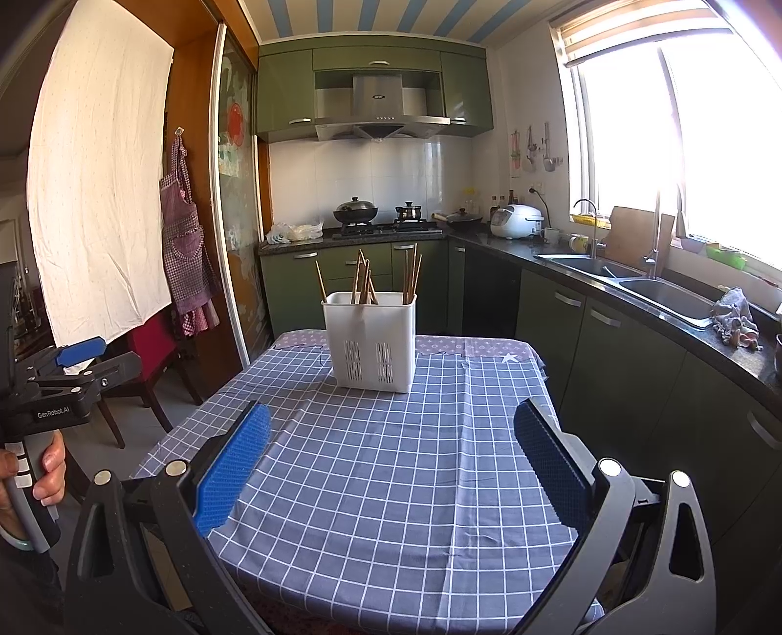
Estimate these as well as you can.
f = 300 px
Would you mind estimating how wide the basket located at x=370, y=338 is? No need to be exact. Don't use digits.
Fourteen centimetres.
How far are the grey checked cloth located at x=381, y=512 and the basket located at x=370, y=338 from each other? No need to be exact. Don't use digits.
Twenty-six centimetres.
